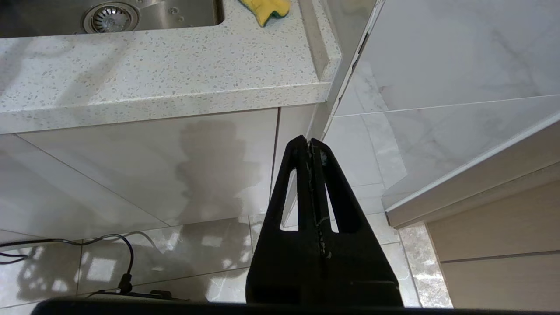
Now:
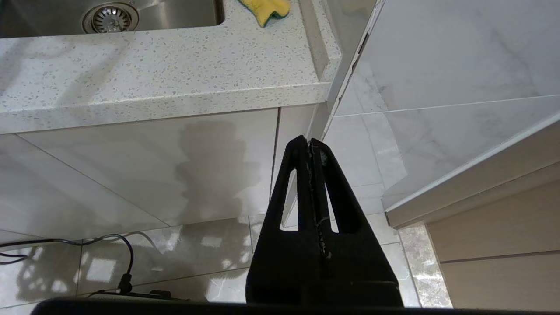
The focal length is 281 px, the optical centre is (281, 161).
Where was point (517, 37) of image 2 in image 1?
[518, 37]
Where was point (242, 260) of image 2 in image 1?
[242, 259]
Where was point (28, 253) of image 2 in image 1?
[28, 252]
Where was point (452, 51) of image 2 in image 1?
[452, 51]
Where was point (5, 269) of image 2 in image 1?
[6, 269]
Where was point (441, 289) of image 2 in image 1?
[441, 289]
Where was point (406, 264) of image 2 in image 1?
[406, 264]
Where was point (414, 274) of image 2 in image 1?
[415, 274]
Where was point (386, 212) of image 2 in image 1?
[386, 212]
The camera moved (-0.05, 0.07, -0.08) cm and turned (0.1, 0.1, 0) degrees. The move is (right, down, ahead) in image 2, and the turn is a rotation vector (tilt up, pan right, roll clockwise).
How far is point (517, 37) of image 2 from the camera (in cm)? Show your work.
In image 1: (518, 37)
Lens distortion: small
Corrected for the turn = (518, 37) rotated by (-0.1, -0.1, 0) degrees = (517, 38)
Parallax in y = 38 - 37 = 1 px, too small to triangulate
Depth by eye ≈ 27.7 cm
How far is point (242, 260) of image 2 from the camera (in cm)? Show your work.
In image 1: (242, 259)
Lens distortion: small
Corrected for the turn = (242, 259) rotated by (-0.1, -0.1, 0) degrees = (241, 260)
Parallax in x = 241 - 242 = -1 px, too small to triangulate
Depth by eye ≈ 99.7 cm
